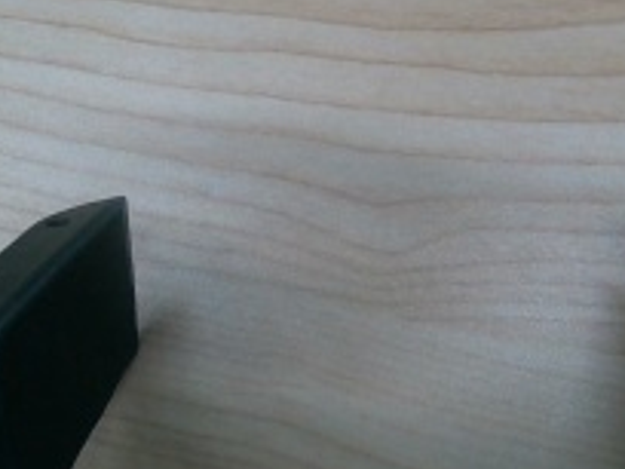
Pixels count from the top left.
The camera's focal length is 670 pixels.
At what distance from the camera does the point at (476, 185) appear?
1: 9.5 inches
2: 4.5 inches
2
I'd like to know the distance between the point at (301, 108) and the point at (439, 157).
1.1 inches
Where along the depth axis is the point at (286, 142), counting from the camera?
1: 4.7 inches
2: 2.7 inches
1
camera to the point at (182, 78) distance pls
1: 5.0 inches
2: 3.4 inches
1
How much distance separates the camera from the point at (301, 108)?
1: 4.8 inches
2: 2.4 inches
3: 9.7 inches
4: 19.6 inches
1
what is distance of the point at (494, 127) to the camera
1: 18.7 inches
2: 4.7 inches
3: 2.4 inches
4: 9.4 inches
2
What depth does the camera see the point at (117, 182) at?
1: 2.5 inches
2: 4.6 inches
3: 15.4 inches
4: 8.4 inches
2
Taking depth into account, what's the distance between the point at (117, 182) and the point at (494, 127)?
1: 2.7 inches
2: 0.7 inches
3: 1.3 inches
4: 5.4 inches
1
